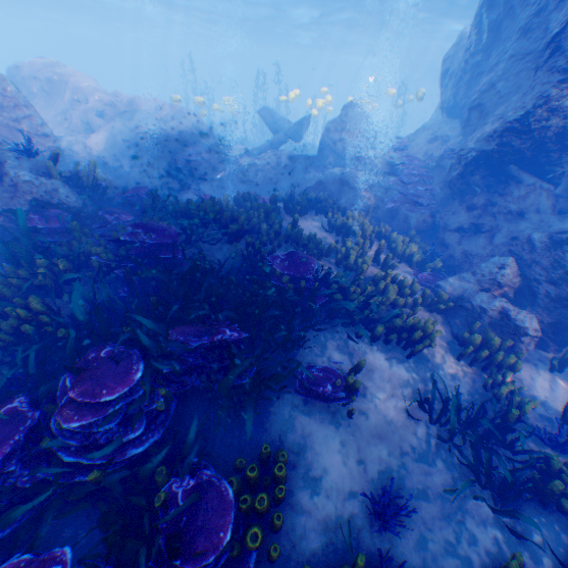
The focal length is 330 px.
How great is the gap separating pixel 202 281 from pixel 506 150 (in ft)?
26.8

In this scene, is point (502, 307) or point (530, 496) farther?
point (502, 307)

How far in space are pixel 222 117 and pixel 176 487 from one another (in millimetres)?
85726

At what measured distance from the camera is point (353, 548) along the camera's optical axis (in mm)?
4122

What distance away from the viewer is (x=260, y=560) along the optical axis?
3.98 metres

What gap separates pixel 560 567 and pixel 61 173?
11689 mm

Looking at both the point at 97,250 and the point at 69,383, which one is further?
the point at 97,250

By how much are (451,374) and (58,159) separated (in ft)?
32.5

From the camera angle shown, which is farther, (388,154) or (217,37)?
(217,37)

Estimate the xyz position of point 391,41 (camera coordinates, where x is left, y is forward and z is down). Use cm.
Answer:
(-1343, 3941, -3040)

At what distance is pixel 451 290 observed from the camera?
25.4ft

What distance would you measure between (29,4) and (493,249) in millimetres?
61823

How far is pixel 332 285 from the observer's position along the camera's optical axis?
22.6 ft

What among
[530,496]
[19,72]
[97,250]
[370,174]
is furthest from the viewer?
[19,72]

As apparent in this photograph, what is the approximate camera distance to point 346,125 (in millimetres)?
15118

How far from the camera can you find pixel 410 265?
351 inches

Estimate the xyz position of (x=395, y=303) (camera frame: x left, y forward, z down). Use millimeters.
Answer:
(-2541, 7357, 430)

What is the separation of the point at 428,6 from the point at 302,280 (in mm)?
31552

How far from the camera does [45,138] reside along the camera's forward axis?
1167 cm

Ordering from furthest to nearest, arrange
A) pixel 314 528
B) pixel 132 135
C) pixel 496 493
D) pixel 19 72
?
pixel 19 72 > pixel 132 135 > pixel 496 493 > pixel 314 528

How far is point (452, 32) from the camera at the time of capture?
105 feet

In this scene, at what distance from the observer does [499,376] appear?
270 inches

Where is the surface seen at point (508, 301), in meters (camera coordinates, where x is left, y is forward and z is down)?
(-5.25, 7.45, 0.40)
